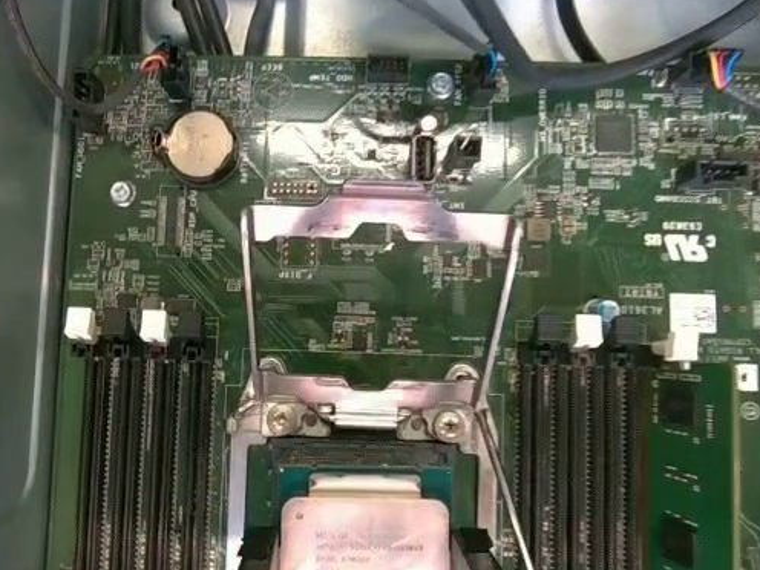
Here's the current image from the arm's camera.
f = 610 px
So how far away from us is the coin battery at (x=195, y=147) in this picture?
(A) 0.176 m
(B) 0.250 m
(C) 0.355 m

(A) 0.176 m

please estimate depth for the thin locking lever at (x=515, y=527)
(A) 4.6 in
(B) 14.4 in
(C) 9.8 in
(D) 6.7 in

(D) 6.7 in

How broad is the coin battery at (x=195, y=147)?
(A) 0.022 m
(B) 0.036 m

(A) 0.022 m

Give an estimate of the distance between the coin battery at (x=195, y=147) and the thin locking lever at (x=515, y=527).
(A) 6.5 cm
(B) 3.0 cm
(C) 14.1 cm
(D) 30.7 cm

(C) 14.1 cm

